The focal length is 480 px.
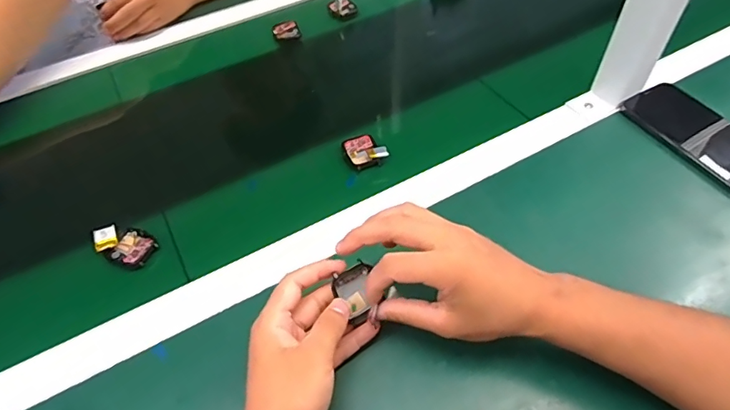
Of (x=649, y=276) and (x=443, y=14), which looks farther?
(x=443, y=14)

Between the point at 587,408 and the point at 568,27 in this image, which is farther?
the point at 568,27

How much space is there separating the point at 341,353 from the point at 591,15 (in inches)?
33.51

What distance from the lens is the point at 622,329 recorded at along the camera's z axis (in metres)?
0.33

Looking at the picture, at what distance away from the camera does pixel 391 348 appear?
39.1 centimetres

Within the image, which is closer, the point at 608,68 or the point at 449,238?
the point at 449,238

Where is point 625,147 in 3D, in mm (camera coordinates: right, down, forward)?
(269, -60, 504)

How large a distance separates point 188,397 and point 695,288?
43.4cm

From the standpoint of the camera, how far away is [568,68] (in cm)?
64.5

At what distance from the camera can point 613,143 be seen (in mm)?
505

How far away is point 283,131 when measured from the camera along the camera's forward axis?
1.07 metres

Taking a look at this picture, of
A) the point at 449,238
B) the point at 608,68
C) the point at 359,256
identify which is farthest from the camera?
the point at 608,68

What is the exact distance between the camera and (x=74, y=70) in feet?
2.11

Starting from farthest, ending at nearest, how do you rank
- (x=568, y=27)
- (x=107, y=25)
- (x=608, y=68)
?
1. (x=568, y=27)
2. (x=107, y=25)
3. (x=608, y=68)

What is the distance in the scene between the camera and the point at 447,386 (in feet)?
1.23

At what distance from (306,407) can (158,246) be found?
0.784 ft

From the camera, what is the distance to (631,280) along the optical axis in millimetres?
444

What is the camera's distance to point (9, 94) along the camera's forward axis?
604 millimetres

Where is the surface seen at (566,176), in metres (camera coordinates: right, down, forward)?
(0.200, -0.029, 0.484)

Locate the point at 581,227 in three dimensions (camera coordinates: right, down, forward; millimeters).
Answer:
(208, 22, 470)

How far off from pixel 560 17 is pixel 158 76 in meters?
0.77

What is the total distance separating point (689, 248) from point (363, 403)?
1.058ft

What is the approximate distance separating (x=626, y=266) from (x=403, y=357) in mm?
226
